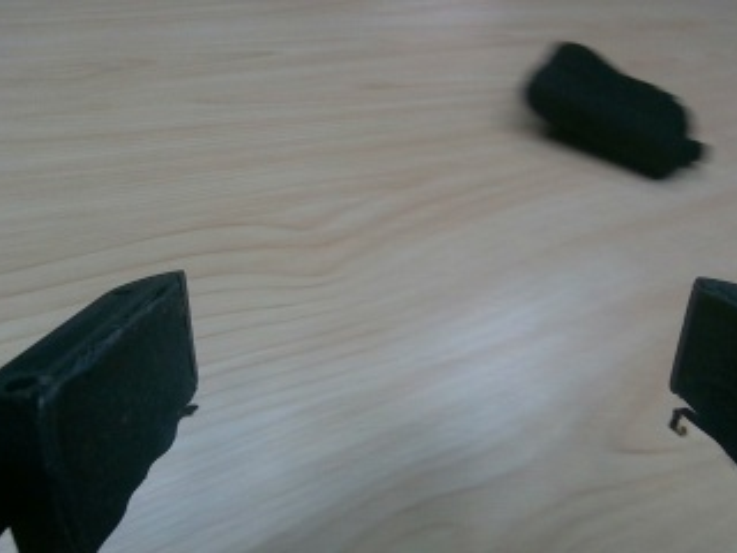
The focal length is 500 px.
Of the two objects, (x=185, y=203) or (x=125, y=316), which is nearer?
(x=125, y=316)

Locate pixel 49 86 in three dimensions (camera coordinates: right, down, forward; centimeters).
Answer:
(-16.0, -9.6, 25.6)

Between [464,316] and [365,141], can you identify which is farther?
[365,141]

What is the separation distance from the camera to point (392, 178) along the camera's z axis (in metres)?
0.226

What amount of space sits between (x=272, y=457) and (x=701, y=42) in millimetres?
480

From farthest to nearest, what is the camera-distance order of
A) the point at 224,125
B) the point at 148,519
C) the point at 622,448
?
the point at 224,125, the point at 622,448, the point at 148,519

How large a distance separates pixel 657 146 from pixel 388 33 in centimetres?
20.2

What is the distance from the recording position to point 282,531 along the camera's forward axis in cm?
12.0

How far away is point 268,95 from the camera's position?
26.9 centimetres

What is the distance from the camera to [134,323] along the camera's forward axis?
0.073m

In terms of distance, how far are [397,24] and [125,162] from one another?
23.6 centimetres

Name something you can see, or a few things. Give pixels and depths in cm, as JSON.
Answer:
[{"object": "cloth", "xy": [613, 109], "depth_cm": 24.1}]

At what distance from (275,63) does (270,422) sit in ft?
0.764

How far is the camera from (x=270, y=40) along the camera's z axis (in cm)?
32.2

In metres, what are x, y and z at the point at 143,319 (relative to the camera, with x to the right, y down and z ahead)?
(-0.033, 0.006, 0.075)

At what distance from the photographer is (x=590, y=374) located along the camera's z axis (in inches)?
6.25

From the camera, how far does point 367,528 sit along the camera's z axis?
0.400 ft

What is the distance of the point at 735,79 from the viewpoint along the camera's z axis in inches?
13.90
